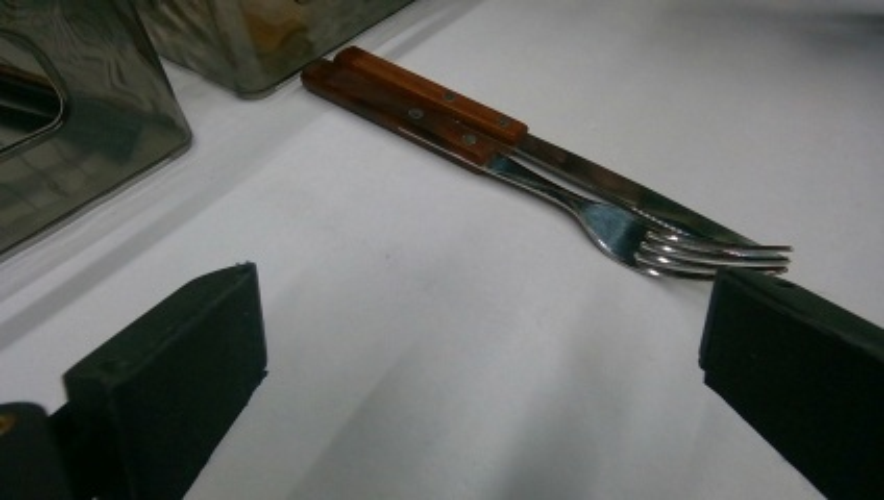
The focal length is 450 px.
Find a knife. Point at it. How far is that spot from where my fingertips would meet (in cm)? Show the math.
Where the fingertips would meet: at (480, 280), depth: about 11.4 cm
Knife: at (622, 192), depth: about 17.4 cm
Ahead = object depth - fingertip depth = 17.4 - 11.4 = 6.0 cm
Right of the fingertips: about 6.0 cm
Down from the fingertips: about -3.0 cm
Total distance = sqrt(ahead^2 + right^2 + down^2) = sqrt(6.0^2 + 6.0^2 + (-3.0)^2) = 9.0 cm
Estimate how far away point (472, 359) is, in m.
0.14
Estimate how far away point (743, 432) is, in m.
0.12
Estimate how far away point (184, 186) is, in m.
0.17
